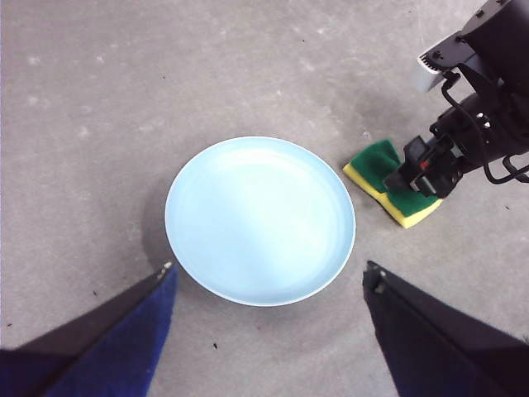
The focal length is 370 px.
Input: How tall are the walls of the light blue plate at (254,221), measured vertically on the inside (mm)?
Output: 18
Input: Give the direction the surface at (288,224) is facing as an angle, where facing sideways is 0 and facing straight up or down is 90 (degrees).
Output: 89
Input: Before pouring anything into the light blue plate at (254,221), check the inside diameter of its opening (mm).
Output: 195
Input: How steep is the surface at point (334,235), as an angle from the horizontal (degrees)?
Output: 21
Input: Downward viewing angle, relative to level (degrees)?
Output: 58
